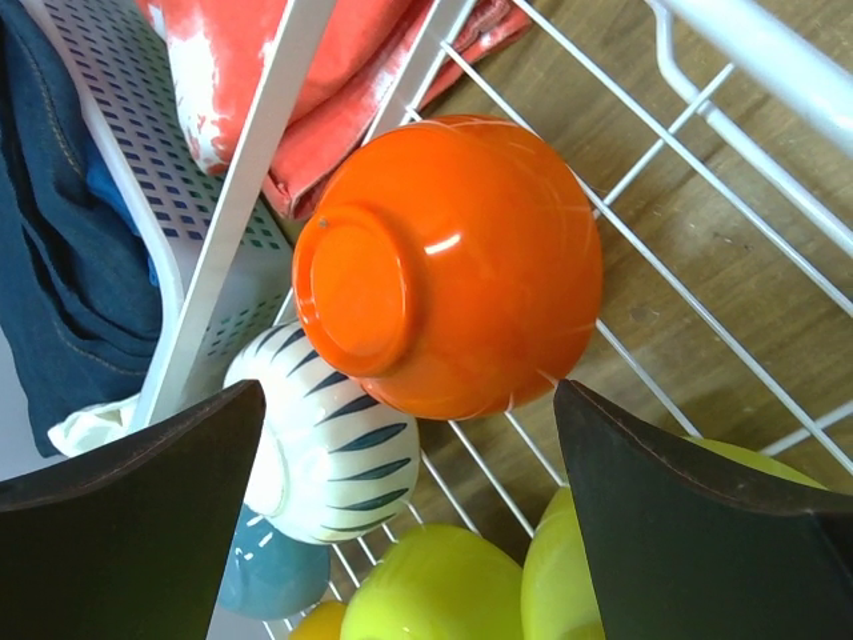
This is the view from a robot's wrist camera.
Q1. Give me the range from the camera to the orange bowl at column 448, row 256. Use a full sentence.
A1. The depth of the orange bowl at column 448, row 256 is 0.142 m.

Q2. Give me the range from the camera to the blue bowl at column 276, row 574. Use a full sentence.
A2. The depth of the blue bowl at column 276, row 574 is 0.281 m.

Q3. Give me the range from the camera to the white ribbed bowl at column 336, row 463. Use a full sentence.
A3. The depth of the white ribbed bowl at column 336, row 463 is 0.208 m.

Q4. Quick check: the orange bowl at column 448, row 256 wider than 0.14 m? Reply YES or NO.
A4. NO

